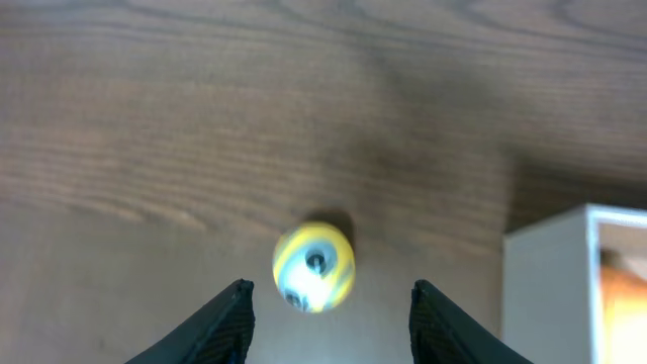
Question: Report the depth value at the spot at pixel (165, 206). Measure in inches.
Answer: The spot at pixel (165, 206) sits 11.5 inches from the camera.

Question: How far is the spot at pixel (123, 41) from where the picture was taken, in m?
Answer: Along the camera's viewing axis, the spot at pixel (123, 41) is 0.355 metres out.

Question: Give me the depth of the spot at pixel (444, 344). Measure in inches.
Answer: In camera coordinates, the spot at pixel (444, 344) has a depth of 2.9 inches.

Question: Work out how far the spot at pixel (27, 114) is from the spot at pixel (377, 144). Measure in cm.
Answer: The spot at pixel (27, 114) and the spot at pixel (377, 144) sit about 36.4 centimetres from each other.

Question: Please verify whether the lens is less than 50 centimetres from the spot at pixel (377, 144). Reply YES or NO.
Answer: YES

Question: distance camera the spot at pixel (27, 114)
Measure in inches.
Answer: In camera coordinates, the spot at pixel (27, 114) has a depth of 13.4 inches.

